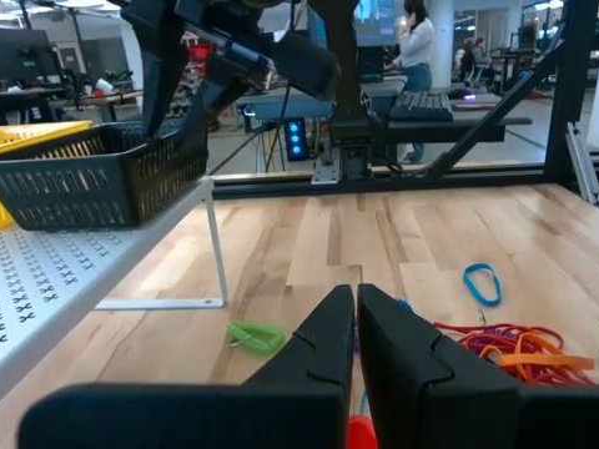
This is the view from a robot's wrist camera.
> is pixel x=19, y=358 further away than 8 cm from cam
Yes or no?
yes
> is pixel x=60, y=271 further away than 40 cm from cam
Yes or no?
no
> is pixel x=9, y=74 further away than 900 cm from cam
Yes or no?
no
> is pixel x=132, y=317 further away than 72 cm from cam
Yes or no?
no
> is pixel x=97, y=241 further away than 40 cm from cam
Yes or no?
no
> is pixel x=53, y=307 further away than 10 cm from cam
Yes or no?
yes
